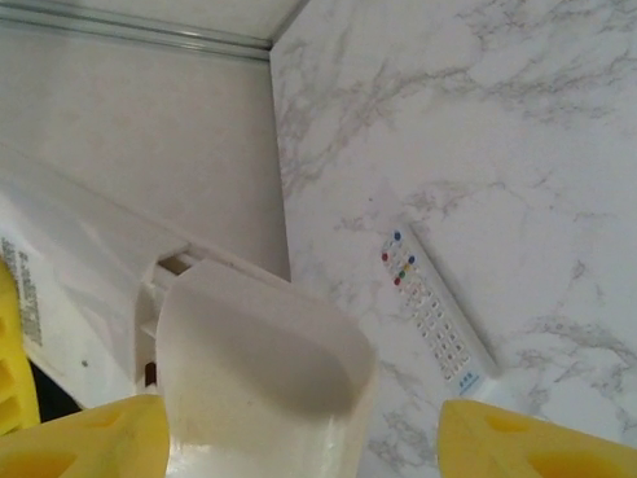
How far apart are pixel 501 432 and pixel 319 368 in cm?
2.9

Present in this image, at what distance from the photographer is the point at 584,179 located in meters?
0.359

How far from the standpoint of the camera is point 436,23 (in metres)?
0.484

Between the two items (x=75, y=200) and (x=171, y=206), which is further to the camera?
(x=171, y=206)

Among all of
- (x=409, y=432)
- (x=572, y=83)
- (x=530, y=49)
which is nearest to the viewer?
(x=572, y=83)

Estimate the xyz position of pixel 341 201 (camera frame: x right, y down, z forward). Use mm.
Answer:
(28, -48, 642)

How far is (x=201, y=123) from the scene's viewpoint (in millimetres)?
814

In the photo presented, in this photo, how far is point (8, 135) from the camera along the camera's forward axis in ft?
2.205

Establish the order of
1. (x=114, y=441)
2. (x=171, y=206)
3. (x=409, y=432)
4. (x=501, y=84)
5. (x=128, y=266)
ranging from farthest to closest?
(x=171, y=206) > (x=409, y=432) > (x=501, y=84) > (x=128, y=266) > (x=114, y=441)

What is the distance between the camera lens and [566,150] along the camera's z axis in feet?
1.214

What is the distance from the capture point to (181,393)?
9.1 cm

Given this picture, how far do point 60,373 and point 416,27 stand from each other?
1.601ft

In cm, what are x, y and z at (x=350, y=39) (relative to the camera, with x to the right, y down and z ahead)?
(3.9, -24.5, 61.9)

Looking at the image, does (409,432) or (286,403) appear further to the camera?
(409,432)

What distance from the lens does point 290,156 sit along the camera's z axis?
76.9 centimetres

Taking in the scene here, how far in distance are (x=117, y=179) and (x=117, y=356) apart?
2.270 ft

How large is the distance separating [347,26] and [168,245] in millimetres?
596

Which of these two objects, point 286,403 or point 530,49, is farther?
point 530,49

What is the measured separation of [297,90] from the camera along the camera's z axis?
74.9 centimetres

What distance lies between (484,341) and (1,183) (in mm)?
403

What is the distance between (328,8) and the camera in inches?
26.20

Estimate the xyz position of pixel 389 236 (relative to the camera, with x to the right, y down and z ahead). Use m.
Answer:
(0.075, -0.003, 0.551)

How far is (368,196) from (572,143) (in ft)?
0.842
